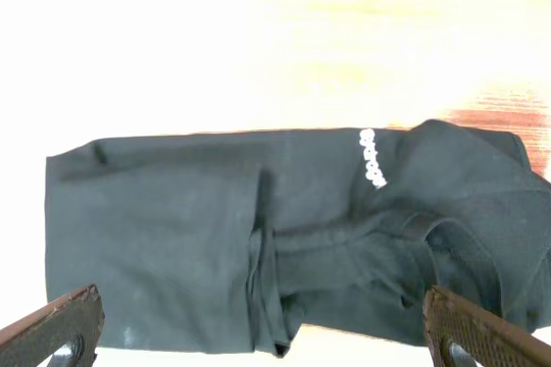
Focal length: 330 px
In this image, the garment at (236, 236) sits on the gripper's left.
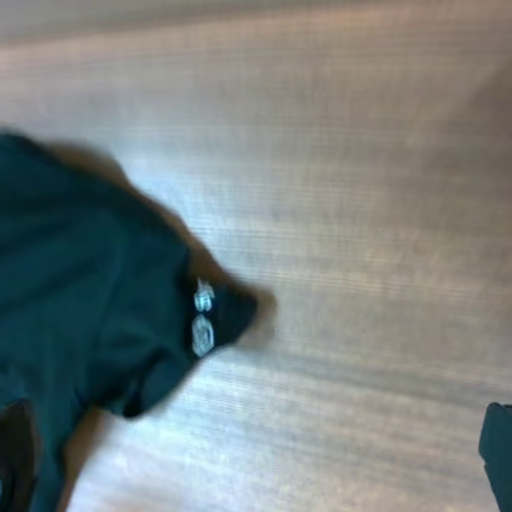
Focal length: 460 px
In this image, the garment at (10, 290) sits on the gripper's left.
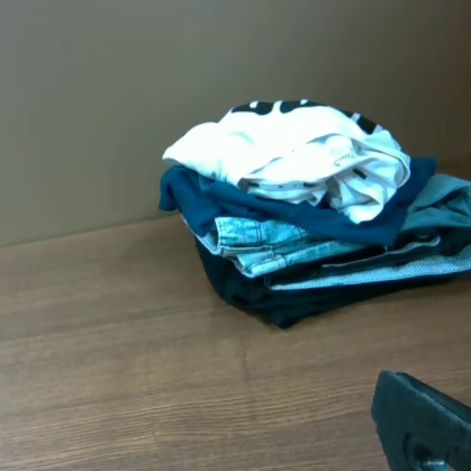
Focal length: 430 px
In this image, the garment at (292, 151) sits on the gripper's right.
